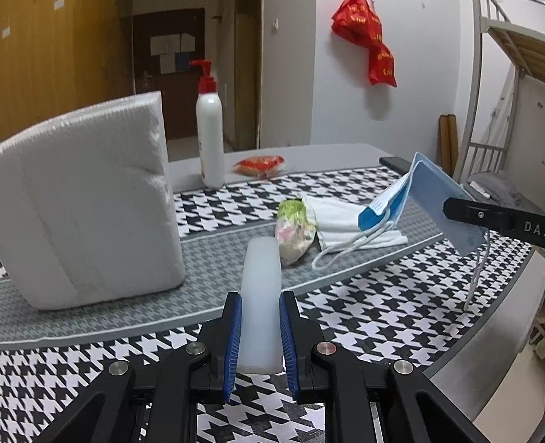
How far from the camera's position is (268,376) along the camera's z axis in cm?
15.2

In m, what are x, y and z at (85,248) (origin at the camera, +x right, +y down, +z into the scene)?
(-0.144, 0.020, 0.158)

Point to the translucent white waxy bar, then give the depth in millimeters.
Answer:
(261, 277), 137 millimeters

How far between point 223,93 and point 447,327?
3398mm

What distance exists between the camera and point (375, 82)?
1299 mm

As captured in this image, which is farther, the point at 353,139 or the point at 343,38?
the point at 353,139

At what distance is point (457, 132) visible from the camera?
5.986ft

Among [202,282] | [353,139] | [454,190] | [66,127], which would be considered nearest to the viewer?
[66,127]

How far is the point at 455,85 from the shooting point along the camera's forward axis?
162.6cm

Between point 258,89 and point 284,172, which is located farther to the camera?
point 258,89

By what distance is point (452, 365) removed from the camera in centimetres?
14.6

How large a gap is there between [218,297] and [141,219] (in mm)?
95

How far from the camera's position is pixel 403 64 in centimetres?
136.1

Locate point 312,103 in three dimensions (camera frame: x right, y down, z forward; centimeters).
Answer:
(23.1, -66.8, 132.5)

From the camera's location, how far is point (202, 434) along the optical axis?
4.39 inches

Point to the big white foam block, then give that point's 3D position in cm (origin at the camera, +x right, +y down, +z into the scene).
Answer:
[80, 202], at (-13.3, -1.5, 14.0)

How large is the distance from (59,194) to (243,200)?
25.4 centimetres

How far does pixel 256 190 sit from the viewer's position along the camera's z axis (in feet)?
1.281

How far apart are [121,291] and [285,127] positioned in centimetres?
168.1
